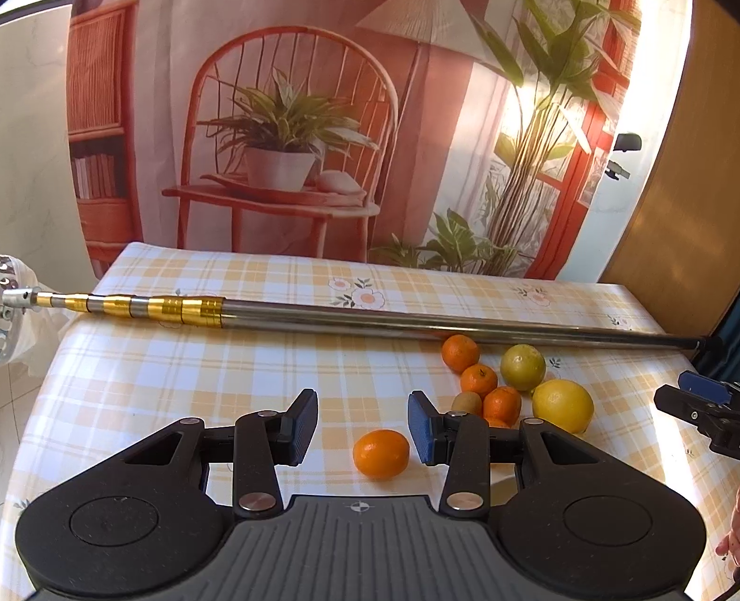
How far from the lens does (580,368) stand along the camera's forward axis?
0.375m

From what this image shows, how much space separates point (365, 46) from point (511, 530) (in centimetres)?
67.7

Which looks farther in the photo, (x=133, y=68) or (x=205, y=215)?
(x=205, y=215)

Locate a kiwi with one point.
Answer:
(466,403)

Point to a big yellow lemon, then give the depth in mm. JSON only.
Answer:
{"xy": [562, 405], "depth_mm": 264}

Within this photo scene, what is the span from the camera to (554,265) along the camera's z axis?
2.637 ft

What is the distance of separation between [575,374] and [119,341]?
0.499 meters

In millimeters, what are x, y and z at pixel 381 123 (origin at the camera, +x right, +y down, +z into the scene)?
(24, -337, 609)

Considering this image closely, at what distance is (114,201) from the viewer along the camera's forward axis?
630 millimetres

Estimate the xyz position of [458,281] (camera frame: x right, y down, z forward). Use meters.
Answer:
(0.124, -0.027, 0.482)

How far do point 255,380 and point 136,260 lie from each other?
26.3cm

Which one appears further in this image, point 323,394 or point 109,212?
point 109,212

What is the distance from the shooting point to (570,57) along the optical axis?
50.0 cm

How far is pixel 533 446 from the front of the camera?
7.8 centimetres

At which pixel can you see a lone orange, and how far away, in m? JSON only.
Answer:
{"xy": [381, 454], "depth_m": 0.219}

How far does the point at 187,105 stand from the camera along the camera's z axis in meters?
0.541

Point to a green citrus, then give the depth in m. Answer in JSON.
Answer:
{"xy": [522, 366], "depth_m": 0.313}

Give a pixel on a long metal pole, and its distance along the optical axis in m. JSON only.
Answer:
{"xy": [414, 321], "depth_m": 0.345}

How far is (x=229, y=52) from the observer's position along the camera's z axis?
1.606 ft

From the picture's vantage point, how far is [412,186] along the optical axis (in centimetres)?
69.8

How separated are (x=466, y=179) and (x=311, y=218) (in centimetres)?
33.6

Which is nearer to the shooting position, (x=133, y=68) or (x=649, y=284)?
(x=133, y=68)
